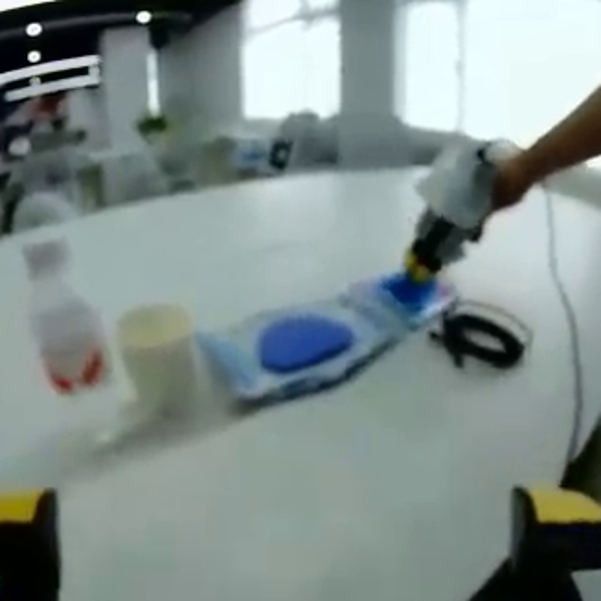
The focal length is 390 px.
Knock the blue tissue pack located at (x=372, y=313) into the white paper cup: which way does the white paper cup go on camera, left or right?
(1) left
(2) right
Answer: 1
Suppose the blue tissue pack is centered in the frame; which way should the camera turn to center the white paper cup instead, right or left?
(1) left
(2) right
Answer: 1
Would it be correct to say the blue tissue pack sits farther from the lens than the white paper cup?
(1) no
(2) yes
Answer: 2
